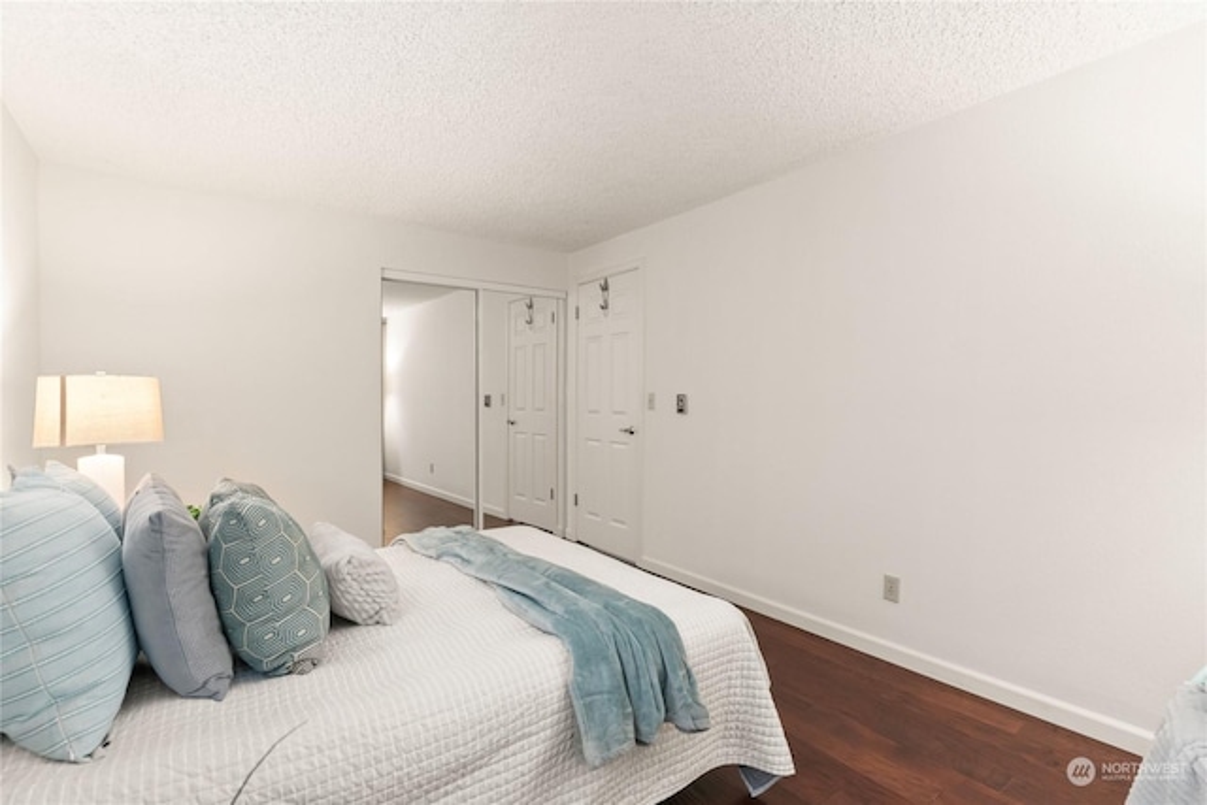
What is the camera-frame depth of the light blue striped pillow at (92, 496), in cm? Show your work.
Opposite edges: (48, 460), (123, 525)
Physical span across the view ≈ 25.7 cm
Span in the image = √((123 − 48)² + (525 − 460)²) = 99 px
Focal length ≈ 590 px
Distance = focal length × physical span / span in the image = 590 × 25.7 / 99 = 153.2 cm
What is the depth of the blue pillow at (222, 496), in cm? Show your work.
Opposite edges: (195, 519), (259, 486)
Physical span across the view ≈ 22.4 cm
Span in the image = √((259 − 195)² + (519 − 486)²) = 72 px
Distance = focal length × physical span / span in the image = 590 × 22.4 / 72 = 183.6 cm
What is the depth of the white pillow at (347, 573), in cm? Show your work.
Opposite edges: (330, 524), (364, 625)
Physical span across the view ≈ 30.0 cm
Span in the image = √((364 − 330)² + (625 − 524)²) = 107 px
Distance = focal length × physical span / span in the image = 590 × 30.0 / 107 = 165.4 cm
